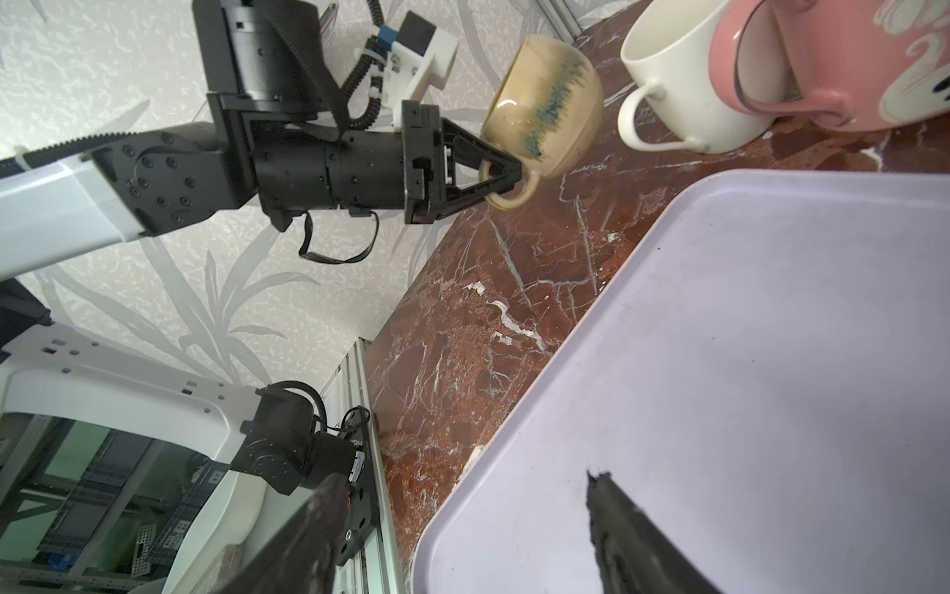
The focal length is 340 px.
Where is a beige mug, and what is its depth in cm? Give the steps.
Pixel: (542, 122)
Opposite edges: (491, 106), (585, 151)
Span in pixels = sqrt((585 - 491)**2 + (151 - 106)**2) = 104 px
Physical span ~ 8.6 cm
Distance from the camera = focal length * physical span / span in pixels = 340 * 8.6 / 104 = 28.1 cm
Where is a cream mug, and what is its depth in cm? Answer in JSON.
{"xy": [664, 52], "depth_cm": 20.8}
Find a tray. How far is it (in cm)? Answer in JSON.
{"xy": [747, 380], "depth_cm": 17.9}
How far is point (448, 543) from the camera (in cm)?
27.7
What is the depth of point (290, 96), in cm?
21.9
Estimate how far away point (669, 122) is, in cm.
25.5
